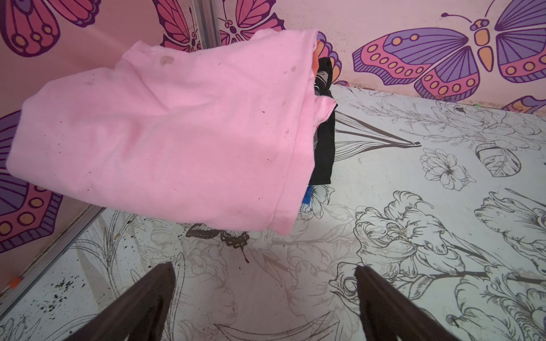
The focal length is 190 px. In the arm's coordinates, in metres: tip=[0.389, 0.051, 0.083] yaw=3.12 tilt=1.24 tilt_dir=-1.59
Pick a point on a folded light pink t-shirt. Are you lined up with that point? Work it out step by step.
Folded light pink t-shirt: at (177, 132)
Spot straight below the gripper: (263, 307)
Gap right in the image ~ -0.073 m
Gap up in the image ~ 0.103 m
Image right, in the arm's axes = (cos(yaw), sin(yaw)) = (cos(3.12), sin(3.12)) = (-1.000, 0.022)
Image up, in the arm's axes = (-sin(yaw), cos(yaw)) = (-0.022, -1.000)
Move = gap right * image right + gap up * image up = -0.073 * (-1.000, 0.022) + 0.103 * (-0.022, -1.000) = (0.071, -0.105) m
Target = tip + move = (0.389, 0.051) + (0.071, -0.105) = (0.460, -0.054) m
Distance to move = sqrt(0.071**2 + (-0.105)**2) = 0.127 m
Lined up (within 0.02 m)? 0.127 >= 0.02, so no
